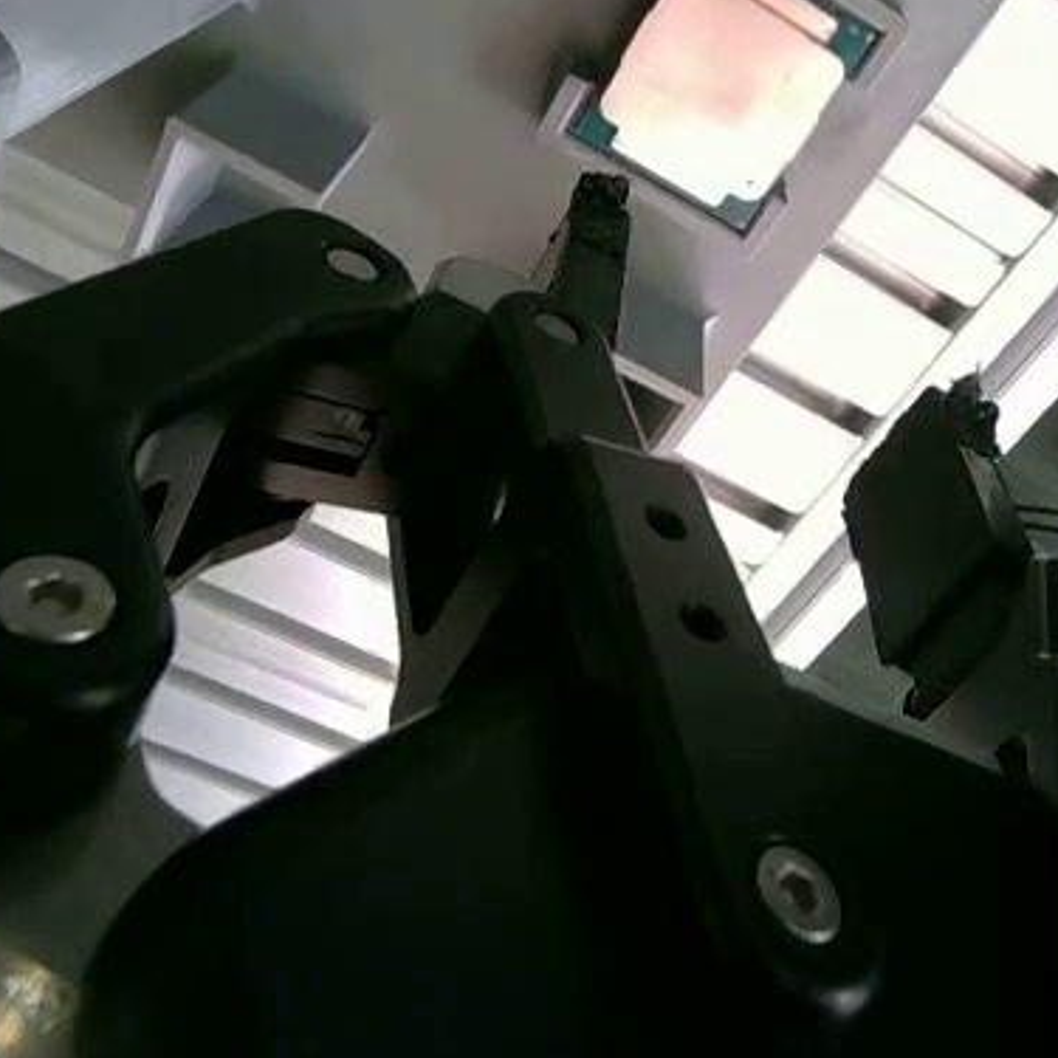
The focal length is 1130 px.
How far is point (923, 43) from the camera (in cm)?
24.9
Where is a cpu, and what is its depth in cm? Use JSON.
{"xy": [718, 74], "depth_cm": 24.0}
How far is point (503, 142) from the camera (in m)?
0.264
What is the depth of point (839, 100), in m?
0.256
